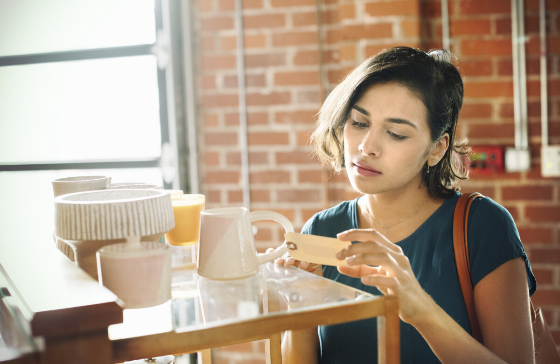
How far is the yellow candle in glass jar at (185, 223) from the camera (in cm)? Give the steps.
Opposite edges: (189, 193), (180, 246)
Real size ≈ 9.7 cm
Apparent size = √((189 − 180)² + (246 − 193)²) = 54 px
Focal length ≈ 470 px
Distance from the camera = focal length × real size / apparent size = 470 × 9.7 / 54 = 84.4 cm
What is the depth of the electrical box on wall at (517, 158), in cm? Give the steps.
Opposite edges: (504, 159), (530, 159)
Real size ≈ 9.0 cm
Apparent size = 530 − 504 = 26 px
Distance from the camera = focal length × real size / apparent size = 470 × 9.0 / 26 = 162.7 cm
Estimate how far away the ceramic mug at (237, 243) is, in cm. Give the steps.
Opposite edges: (199, 231), (294, 231)
Real size ≈ 14.2 cm
Apparent size = 294 − 199 = 95 px
Distance from the camera = focal length × real size / apparent size = 470 × 14.2 / 95 = 70.3 cm
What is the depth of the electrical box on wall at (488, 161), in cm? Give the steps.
Opposite edges: (469, 159), (504, 159)
Real size ≈ 12.4 cm
Apparent size = 504 − 469 = 35 px
Distance from the camera = focal length × real size / apparent size = 470 × 12.4 / 35 = 166.5 cm
